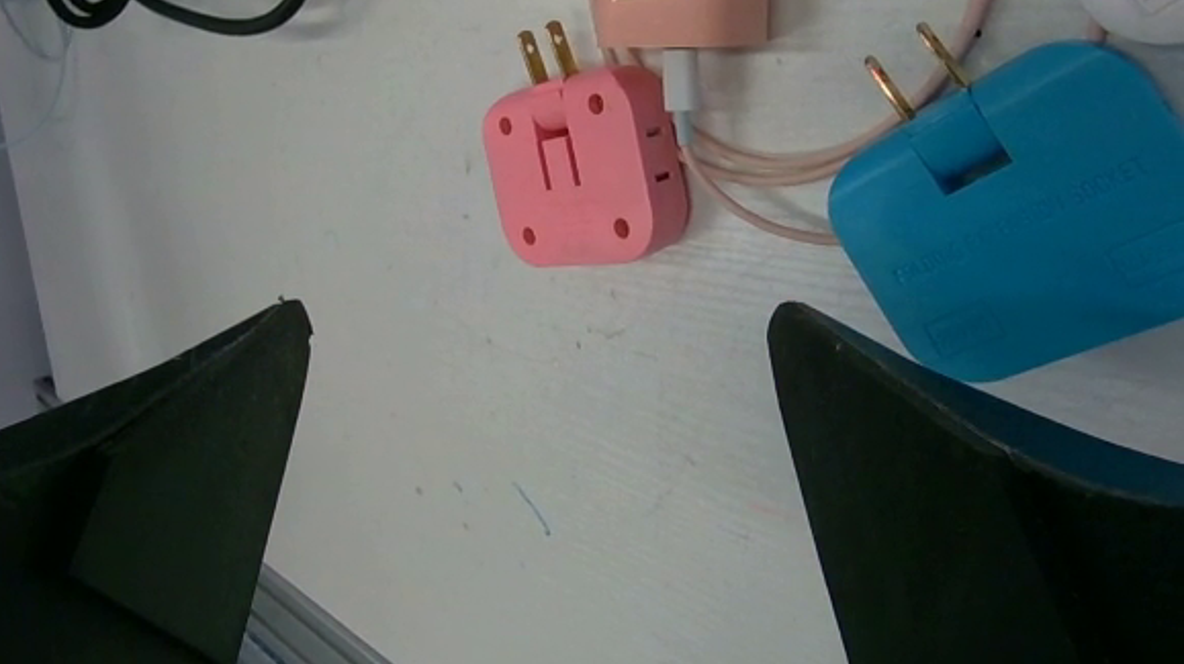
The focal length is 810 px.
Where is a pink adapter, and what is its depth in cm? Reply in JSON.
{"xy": [592, 191], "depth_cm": 23.4}
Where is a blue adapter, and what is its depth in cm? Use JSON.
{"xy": [1009, 225], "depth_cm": 15.9}
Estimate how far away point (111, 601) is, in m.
0.082
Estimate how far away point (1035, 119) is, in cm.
15.2
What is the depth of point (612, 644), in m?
0.295
